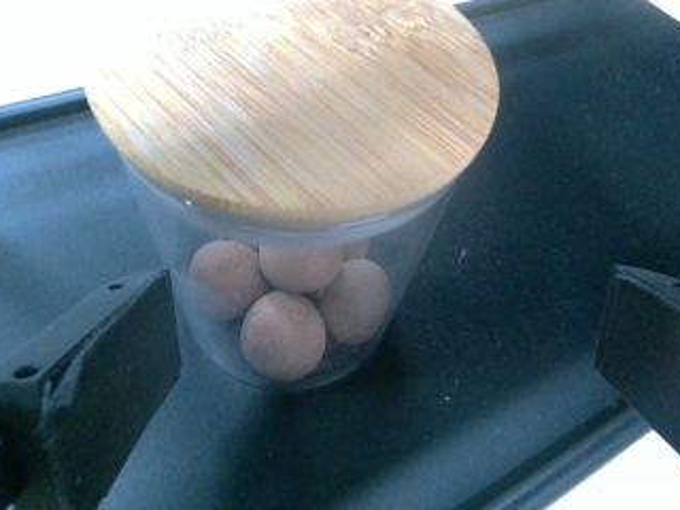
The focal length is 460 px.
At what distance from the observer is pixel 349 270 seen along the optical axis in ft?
0.276

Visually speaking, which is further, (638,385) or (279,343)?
(279,343)

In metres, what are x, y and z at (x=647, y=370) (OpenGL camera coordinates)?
(0.053, -0.020, -0.079)

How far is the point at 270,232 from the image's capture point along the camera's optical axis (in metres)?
0.065

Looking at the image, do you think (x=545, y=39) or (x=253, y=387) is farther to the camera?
(x=545, y=39)

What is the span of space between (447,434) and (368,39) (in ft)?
0.345

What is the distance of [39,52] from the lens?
0.218m

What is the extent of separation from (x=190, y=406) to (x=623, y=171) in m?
0.193

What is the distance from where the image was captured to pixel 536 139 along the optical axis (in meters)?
0.201

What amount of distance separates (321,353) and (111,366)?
0.058 meters

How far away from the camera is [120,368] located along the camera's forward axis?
0.232ft

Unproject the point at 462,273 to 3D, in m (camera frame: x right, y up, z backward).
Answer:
(0.043, -0.006, -0.161)

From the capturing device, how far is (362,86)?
7.6 centimetres

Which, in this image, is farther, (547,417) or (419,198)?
(547,417)

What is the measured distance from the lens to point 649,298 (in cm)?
7.7

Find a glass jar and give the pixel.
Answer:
(302, 287)

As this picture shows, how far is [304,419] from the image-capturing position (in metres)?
0.130

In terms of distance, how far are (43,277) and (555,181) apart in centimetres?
19.0
